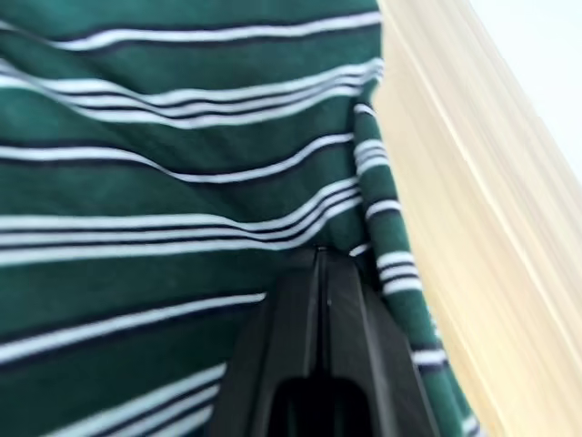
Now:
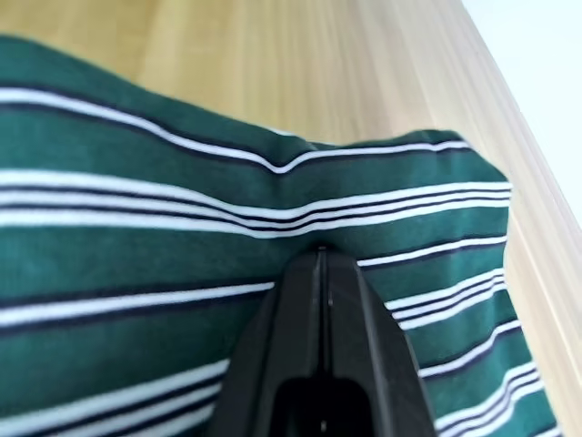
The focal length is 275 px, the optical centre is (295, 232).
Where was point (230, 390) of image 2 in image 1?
on the gripper
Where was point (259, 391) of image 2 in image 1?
on the gripper
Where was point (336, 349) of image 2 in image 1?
on the gripper
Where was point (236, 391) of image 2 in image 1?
on the gripper
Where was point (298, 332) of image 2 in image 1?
on the gripper
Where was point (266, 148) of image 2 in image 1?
moved
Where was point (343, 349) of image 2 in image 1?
on the gripper
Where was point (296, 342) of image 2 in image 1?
on the gripper
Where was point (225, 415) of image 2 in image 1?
on the gripper
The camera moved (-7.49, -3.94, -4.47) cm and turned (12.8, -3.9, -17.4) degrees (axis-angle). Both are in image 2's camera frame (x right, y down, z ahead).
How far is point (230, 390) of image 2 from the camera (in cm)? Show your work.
In image 1: it moves with the camera, so can't triangulate
Depth by eye ≈ 5.6 cm
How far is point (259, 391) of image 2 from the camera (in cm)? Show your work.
In image 1: it moves with the camera, so can't triangulate
Depth by eye ≈ 5.4 cm
